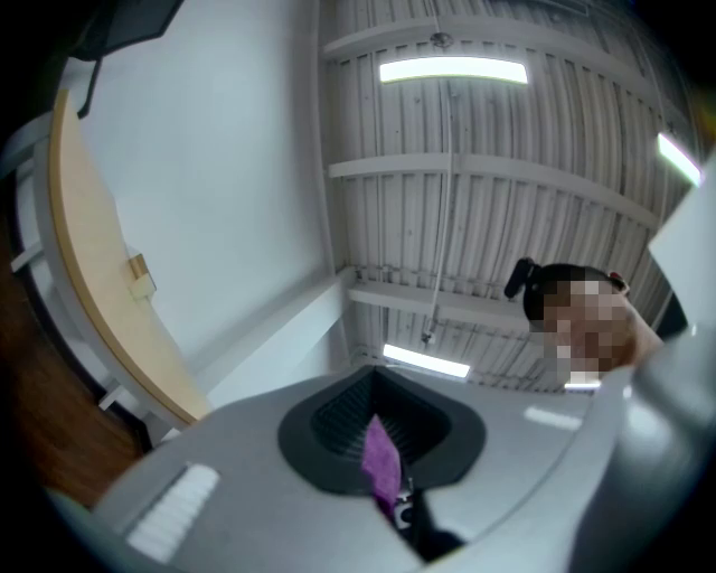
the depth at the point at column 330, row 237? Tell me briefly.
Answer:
About 192 centimetres from the camera.
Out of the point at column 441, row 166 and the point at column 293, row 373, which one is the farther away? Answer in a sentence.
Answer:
The point at column 293, row 373 lies farther out.
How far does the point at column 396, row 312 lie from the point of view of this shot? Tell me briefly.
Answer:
246 centimetres.
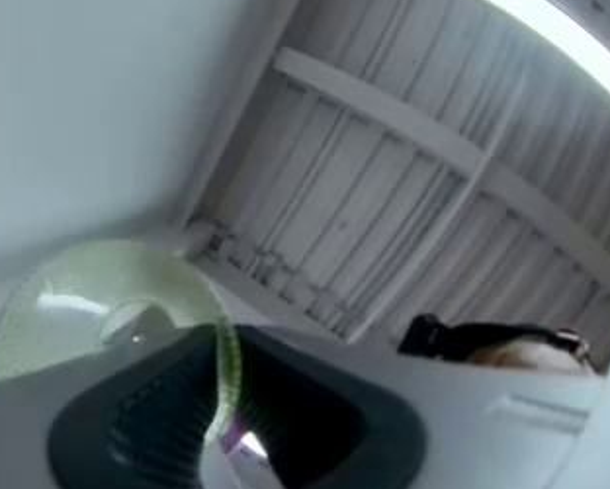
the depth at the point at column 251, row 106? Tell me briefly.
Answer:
About 158 centimetres from the camera.
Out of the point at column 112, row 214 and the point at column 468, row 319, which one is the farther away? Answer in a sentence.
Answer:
The point at column 468, row 319 lies farther out.
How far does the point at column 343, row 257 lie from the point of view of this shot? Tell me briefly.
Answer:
207 centimetres.
